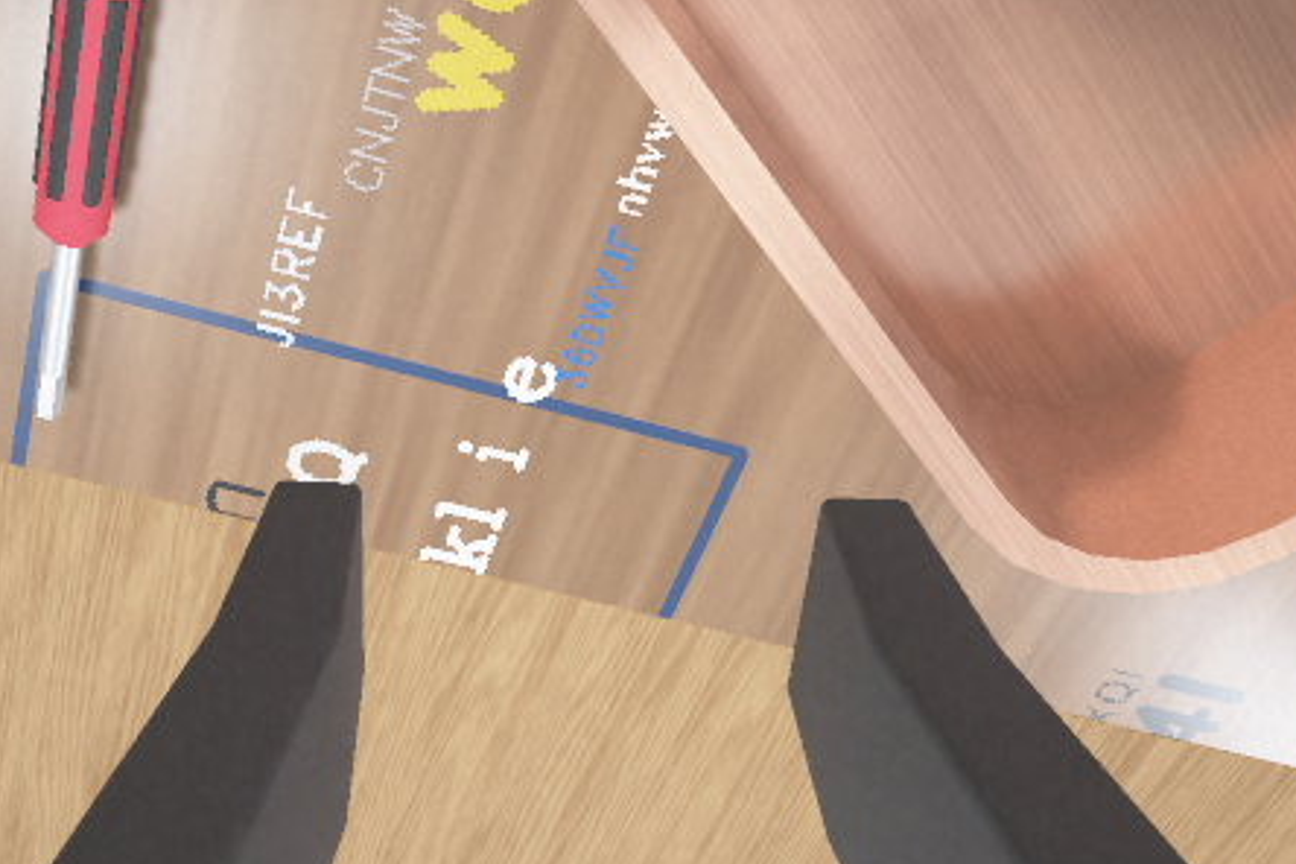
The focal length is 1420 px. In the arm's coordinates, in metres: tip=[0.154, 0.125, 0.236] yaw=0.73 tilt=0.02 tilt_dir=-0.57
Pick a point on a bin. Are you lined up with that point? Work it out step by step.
Bin: at (990, 112)
Going straight down, the gripper lands at: (531, 44)
Gap right in the picture: about 0.078 m
Gap up in the picture: about -0.009 m
Picture right, in the arm's axes = (cos(yaw), sin(yaw)) = (cos(0.73), sin(0.73)) = (0.745, 0.667)
Picture up, in the arm's axes = (-sin(yaw), cos(yaw)) = (-0.667, 0.745)
Move = gap right * picture right + gap up * picture up = 0.078 * (0.745, 0.667) + (-0.009) * (-0.667, 0.745) = (0.064, 0.045) m
New position = tip + move = (0.154, 0.125) + (0.064, 0.045) = (0.218, 0.170) m
Length of the move = sqrt(0.064^2 + 0.045^2) = 0.078 m
Lined up (within 0.02 m)? 0.078 >= 0.02, so no
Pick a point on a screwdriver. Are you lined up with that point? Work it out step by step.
Screwdriver: at (83, 135)
Going straight down, the gripper lands at: (531, 44)
Gap right in the picture: about -0.074 m
Gap up in the picture: about -0.013 m
Picture right, in the arm's axes = (cos(yaw), sin(yaw)) = (cos(0.73), sin(0.73)) = (0.745, 0.667)
Picture up, in the arm's axes = (-sin(yaw), cos(yaw)) = (-0.667, 0.745)
Move = gap right * picture right + gap up * picture up = -0.074 * (0.745, 0.667) + (-0.013) * (-0.667, 0.745) = (-0.046, -0.059) m
New position = tip + move = (0.154, 0.125) + (-0.046, -0.059) = (0.108, 0.066) m
Length of the move = sqrt((-0.046)^2 + (-0.059)^2) = 0.075 m
Lined up (within 0.02 m)? 0.075 >= 0.02, so no
